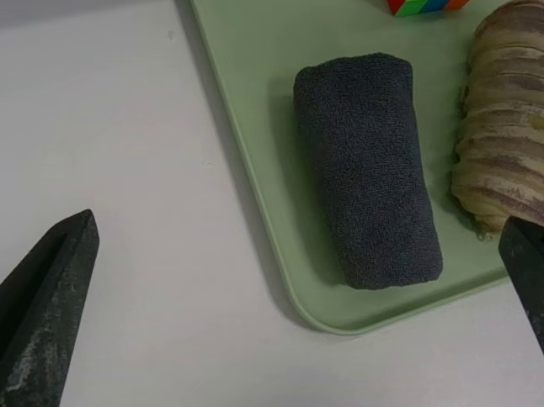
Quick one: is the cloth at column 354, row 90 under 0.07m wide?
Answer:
Yes.
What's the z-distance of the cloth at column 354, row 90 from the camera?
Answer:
28.9cm.
